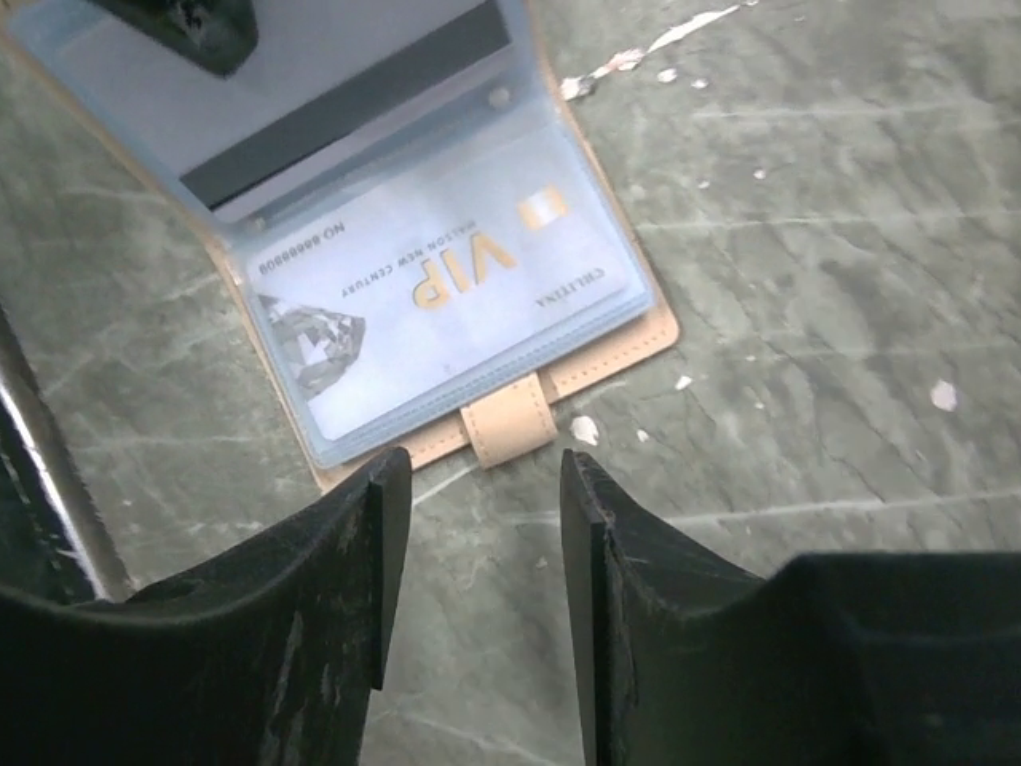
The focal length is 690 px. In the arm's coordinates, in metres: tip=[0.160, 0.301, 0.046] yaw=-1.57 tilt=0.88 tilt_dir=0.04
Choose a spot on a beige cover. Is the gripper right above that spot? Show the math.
Beige cover: at (504, 423)
Going straight down, the gripper lands at: (495, 451)
Offset right in the image ≈ 0.002 m
Offset up in the image ≈ 0.007 m
Image right, in the arm's axes = (cos(yaw), sin(yaw)) = (cos(-1.57), sin(-1.57)) = (0.001, -1.000)
Image up, in the arm's axes = (-sin(yaw), cos(yaw)) = (1.000, 0.001)
Move = offset right × image right + offset up × image up = 0.002 × (0.001, -1.000) + 0.007 × (1.000, 0.001) = (0.007, -0.002) m
New position = tip + move = (0.160, 0.301) + (0.007, -0.002) = (0.167, 0.299) m
Distance to move = √(0.007² + (-0.002)²) = 0.007 m
Lined up (within 0.02 m)? 0.007 < 0.02, so yes
